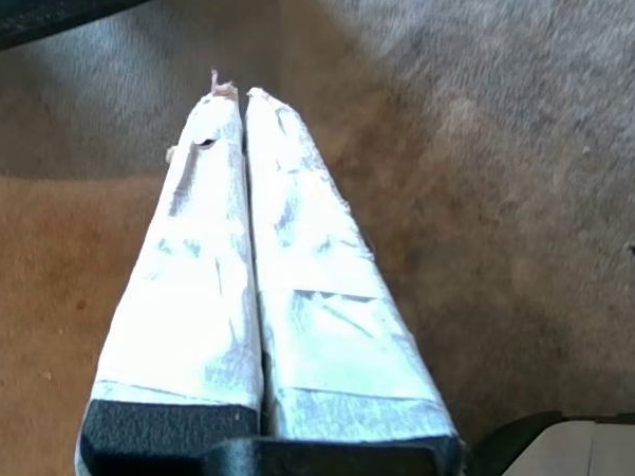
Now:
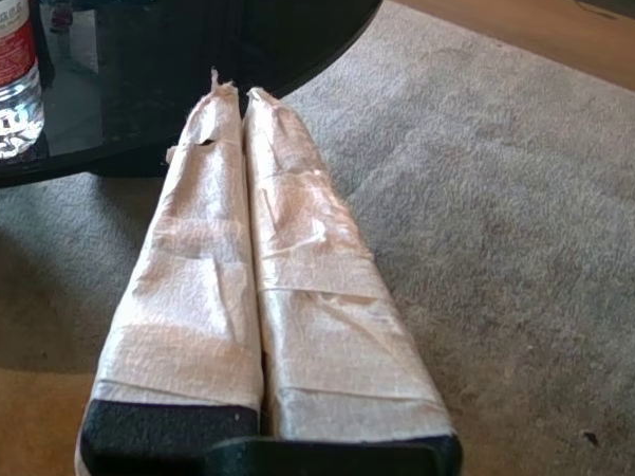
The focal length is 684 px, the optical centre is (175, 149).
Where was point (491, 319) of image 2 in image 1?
[547, 115]
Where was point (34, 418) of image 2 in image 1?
[31, 229]
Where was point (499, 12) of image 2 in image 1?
out of view
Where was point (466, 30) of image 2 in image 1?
out of view
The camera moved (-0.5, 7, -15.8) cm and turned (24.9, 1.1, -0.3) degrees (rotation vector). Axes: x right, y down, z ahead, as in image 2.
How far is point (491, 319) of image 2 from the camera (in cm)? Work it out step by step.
In image 1: (547, 115)
Lens distortion: small
With the camera's turn undone = (547, 115) rotated by (-24.9, -1.1, 0.3) degrees = (557, 427)
Disparity in y = 427 - 319 = 108 px
Pixels from centre = 427 - 149 = 278 px
Depth = (focal length * move down - pixels from centre * move ahead) / disparity = (684 * 7 - 278 * (-15.8)) / 108 = (4788 - (-4392.4)) / 108 = 9180.4 / 108 = 85.0 cm
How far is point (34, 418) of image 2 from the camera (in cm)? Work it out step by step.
In image 1: (31, 229)
Lens distortion: small
With the camera's turn undone = (31, 229) rotated by (-24.9, -1.1, 0.3) degrees = (-9, 570)
Disparity in y = 570 - 418 = 152 px
Pixels from centre = 570 - 149 = 421 px
Depth = (focal length * move down - pixels from centre * move ahead) / disparity = (684 * 7 - 421 * (-15.8)) / 152 = (4788 - (-6651.8)) / 152 = 11439.8 / 152 = 75.3 cm
